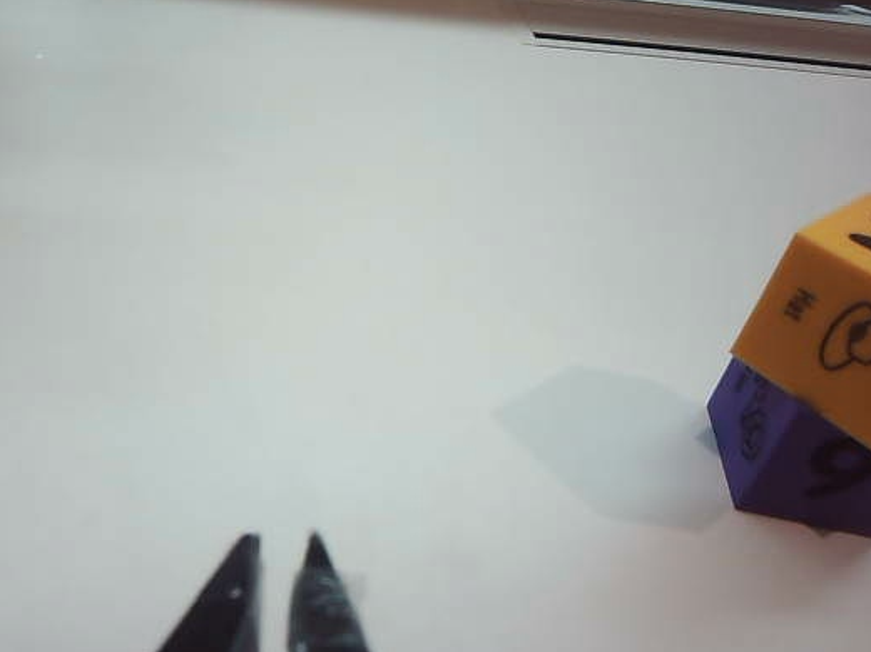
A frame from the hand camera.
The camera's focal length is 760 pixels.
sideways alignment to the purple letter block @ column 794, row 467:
right 6.0 inches
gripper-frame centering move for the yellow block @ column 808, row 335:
right 5.7 inches and down 2.1 inches
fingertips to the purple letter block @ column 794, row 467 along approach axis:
4.8 inches
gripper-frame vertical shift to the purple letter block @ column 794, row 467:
down 4.0 inches
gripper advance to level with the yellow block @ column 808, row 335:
5.1 inches
